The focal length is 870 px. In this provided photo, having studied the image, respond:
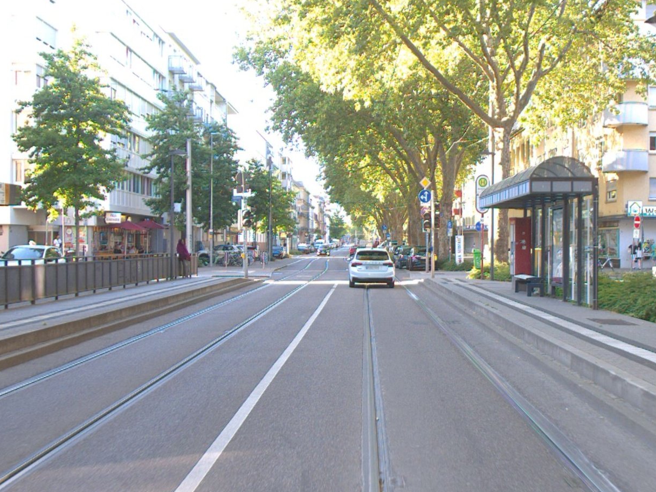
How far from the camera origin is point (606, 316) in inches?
596

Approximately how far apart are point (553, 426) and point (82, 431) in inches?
157

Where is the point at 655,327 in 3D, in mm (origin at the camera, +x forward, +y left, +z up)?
(12895, -4951, -1176)

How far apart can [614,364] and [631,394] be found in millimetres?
900

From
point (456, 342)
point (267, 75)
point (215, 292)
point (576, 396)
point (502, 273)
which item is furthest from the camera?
point (267, 75)

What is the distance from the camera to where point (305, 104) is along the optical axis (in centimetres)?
5089

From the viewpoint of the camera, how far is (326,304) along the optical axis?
2260 centimetres

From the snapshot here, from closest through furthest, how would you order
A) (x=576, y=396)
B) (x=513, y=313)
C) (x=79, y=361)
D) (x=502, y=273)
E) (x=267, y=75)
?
(x=576, y=396) < (x=79, y=361) < (x=513, y=313) < (x=502, y=273) < (x=267, y=75)

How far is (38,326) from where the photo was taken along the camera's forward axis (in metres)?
13.4

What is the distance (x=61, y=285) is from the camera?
21002mm

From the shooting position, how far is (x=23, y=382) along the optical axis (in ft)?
33.5

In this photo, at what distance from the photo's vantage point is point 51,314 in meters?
15.9

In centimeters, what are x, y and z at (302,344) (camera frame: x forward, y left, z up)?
(1355, 39, -145)

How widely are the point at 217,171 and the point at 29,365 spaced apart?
56643 millimetres

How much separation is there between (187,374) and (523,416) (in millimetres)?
4448

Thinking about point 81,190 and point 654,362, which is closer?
point 654,362

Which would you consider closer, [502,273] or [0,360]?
[0,360]

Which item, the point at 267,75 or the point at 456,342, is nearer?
the point at 456,342

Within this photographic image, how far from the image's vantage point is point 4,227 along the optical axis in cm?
5202

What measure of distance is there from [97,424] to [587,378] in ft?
16.1

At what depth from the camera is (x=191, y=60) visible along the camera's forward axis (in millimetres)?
80674

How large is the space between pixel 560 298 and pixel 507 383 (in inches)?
437

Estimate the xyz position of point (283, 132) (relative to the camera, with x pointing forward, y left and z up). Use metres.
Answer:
(64.43, 3.23, 7.94)
